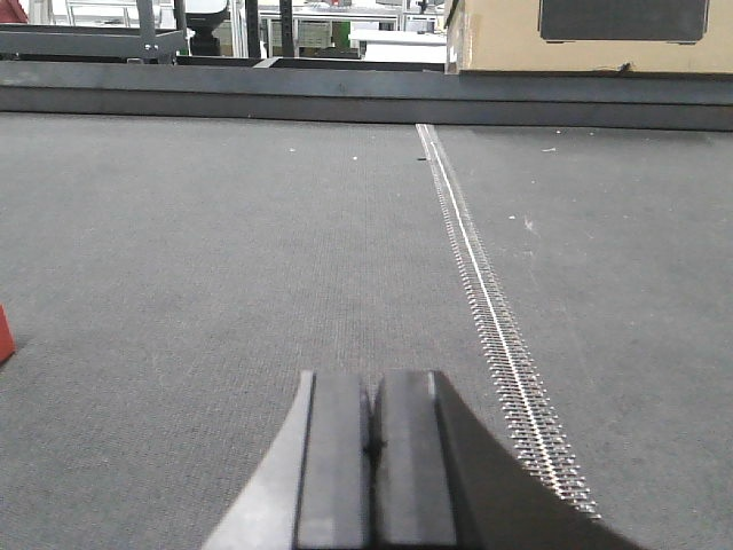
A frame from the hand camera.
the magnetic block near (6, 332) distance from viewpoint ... 0.34 m
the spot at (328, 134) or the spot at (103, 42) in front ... the spot at (328, 134)
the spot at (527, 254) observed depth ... 0.49 m
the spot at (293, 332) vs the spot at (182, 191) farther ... the spot at (182, 191)
